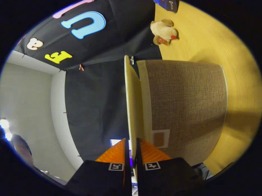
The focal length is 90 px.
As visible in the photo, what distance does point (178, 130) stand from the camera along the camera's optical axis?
0.385ft

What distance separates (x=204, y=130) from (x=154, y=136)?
96 mm

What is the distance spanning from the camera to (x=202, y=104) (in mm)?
111

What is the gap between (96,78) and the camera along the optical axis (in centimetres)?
110.1

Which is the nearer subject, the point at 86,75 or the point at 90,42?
the point at 90,42

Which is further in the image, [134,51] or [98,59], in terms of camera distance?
[98,59]

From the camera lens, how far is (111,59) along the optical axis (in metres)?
1.03

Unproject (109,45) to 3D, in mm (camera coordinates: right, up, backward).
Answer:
(-229, 650, -815)

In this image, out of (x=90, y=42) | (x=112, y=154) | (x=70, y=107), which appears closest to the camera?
(x=112, y=154)

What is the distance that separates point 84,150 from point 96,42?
173.4 cm

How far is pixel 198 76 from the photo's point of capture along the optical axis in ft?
0.36

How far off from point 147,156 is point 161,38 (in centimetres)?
43.4

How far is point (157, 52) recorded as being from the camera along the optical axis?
0.85 metres

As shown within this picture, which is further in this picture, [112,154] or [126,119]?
[126,119]

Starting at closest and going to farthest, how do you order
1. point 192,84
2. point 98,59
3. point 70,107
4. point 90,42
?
1. point 192,84
2. point 90,42
3. point 98,59
4. point 70,107

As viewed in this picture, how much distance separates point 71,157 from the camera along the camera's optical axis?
3.949ft

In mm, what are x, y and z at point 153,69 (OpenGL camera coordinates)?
(30, 44, -116)

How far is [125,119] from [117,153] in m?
0.95

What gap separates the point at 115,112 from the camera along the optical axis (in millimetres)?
1034

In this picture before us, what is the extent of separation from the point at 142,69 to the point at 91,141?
1.37 metres

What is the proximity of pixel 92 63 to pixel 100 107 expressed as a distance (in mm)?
694

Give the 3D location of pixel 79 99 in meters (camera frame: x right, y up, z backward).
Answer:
(-0.726, -0.011, -1.154)

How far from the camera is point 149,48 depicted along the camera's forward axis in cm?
83.6
